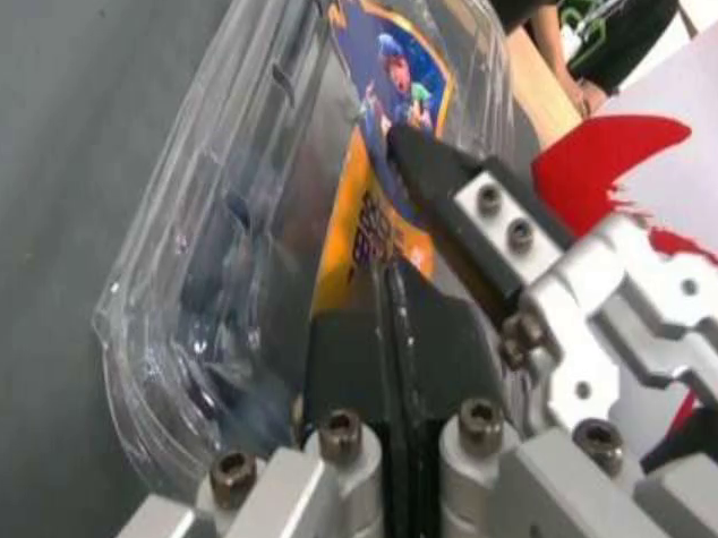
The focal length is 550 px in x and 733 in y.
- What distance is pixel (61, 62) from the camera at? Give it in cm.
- 12.1 cm
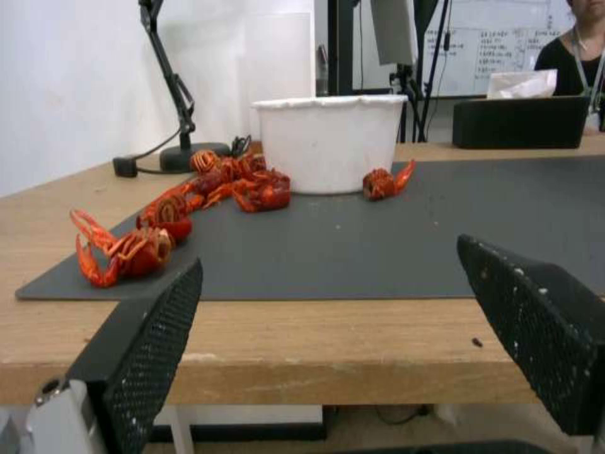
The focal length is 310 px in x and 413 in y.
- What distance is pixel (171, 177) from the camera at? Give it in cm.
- 55.3 cm
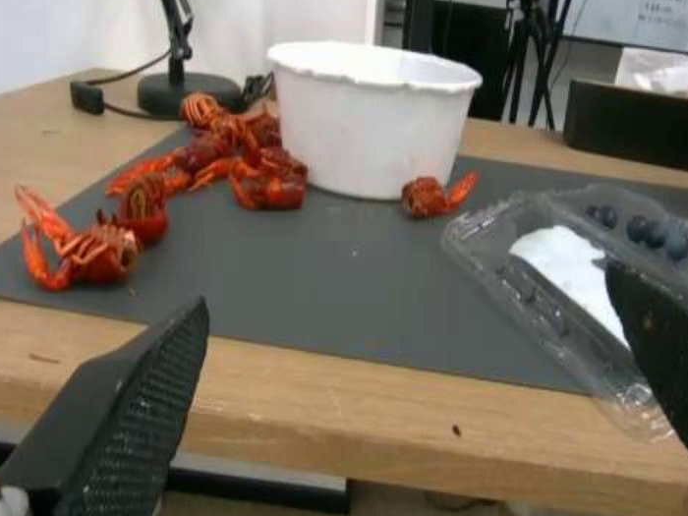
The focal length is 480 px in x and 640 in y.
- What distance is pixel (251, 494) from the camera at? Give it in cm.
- 120.8 cm
